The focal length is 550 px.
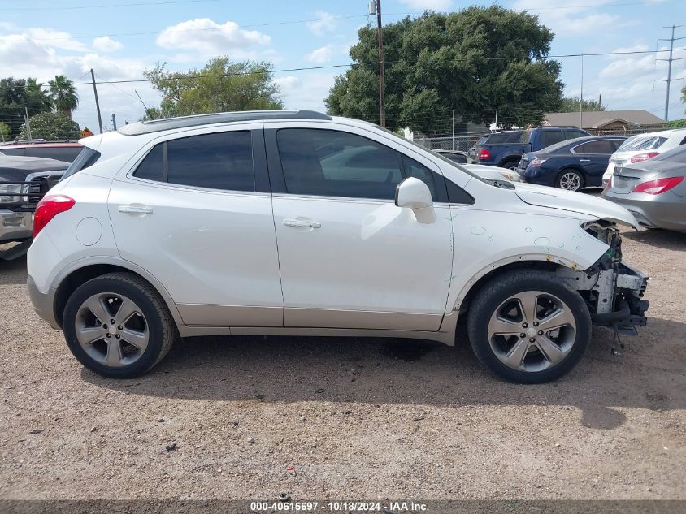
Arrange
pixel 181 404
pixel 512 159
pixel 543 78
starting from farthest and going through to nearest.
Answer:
pixel 543 78 → pixel 512 159 → pixel 181 404

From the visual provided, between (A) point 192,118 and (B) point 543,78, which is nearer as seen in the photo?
(A) point 192,118

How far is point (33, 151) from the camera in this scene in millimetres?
10629

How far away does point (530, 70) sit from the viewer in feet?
137

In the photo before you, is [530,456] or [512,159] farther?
[512,159]

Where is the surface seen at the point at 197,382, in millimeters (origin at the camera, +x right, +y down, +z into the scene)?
(-1030, 894, 3886)

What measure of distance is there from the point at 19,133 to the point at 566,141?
176 feet

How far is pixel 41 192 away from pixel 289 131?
5.15 metres

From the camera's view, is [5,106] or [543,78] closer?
[543,78]

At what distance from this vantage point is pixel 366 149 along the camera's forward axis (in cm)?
374

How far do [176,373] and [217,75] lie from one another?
52283 mm

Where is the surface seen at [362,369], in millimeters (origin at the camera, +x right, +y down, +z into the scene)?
(141, 825, 4027)

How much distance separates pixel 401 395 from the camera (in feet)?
11.9

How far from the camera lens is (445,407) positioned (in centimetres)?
346

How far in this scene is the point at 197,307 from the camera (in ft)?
12.4

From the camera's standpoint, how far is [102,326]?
3847 millimetres

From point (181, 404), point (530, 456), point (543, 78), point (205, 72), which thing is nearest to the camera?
point (530, 456)

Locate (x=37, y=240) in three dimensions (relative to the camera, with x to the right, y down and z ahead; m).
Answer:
(-2.15, -0.11, 3.86)

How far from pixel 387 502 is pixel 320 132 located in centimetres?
238

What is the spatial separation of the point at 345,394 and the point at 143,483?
1378mm

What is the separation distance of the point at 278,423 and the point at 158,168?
192 cm

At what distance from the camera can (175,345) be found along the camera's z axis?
4536mm

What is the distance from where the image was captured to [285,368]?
13.4 feet
